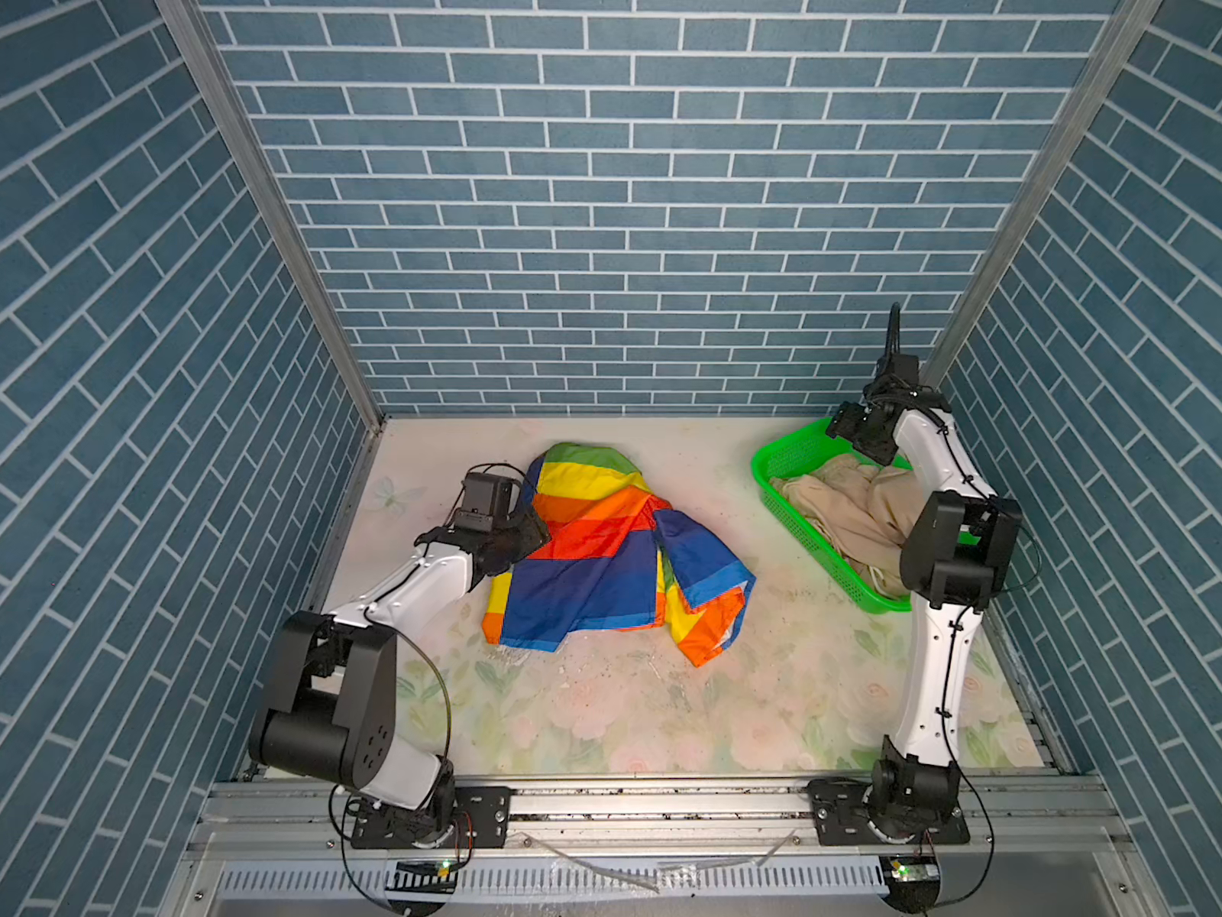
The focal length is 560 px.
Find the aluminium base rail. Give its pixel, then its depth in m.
(595, 821), 0.763 m
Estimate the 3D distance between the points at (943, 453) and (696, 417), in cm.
62.0
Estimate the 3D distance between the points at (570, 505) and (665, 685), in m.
0.342
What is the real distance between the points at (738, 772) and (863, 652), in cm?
28.4
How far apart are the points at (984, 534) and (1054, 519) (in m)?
0.320
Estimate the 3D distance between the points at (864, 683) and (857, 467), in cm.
40.0
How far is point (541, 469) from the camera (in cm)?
106.0
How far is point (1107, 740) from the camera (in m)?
0.777
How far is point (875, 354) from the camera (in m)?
1.159
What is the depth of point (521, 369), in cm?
118.2
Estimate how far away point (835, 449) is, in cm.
113.2
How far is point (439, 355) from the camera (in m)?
1.158
